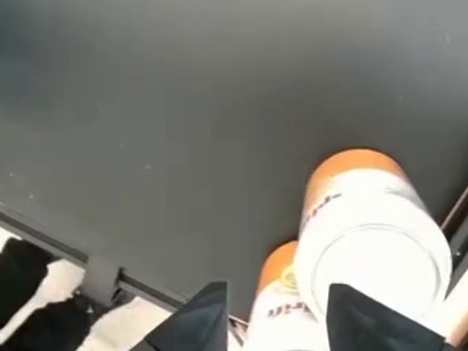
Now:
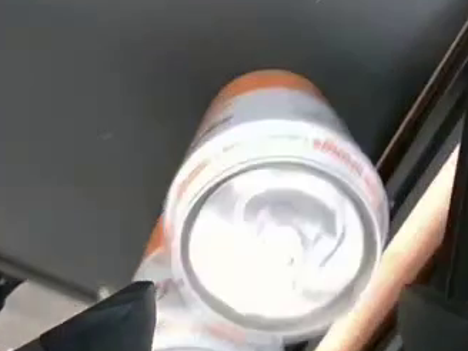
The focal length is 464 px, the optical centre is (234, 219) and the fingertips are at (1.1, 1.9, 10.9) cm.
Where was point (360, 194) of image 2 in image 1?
[429, 248]
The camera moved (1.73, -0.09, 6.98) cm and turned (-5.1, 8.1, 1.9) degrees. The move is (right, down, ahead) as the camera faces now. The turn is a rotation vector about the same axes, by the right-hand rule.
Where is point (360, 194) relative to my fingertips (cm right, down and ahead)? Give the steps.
Match in image 1: (429, 248)
Lens distortion: small
Without the rotation = (429, 248) rotated by (5.1, -8.1, -1.9) degrees = (356, 201)
Shift in y = 201 - 194 = 7 px, too small to triangulate
Estimated depth ≈ 13.0 cm
Right of the camera = (x - centre x) · depth / focal length = (360 - 234) · 13.0 / 464 = 3.5 cm
Down from the camera = (y - centre y) · depth / focal length = (194 - 219) · 13.0 / 464 = -0.7 cm
From the fingertips = (right, down, depth) - fingertips = (3.5, -0.7, 13.0) - (1.1, 1.9, 10.9) = (2.4, -2.6, 2.1) cm
Is that point where the fingertips would close? no
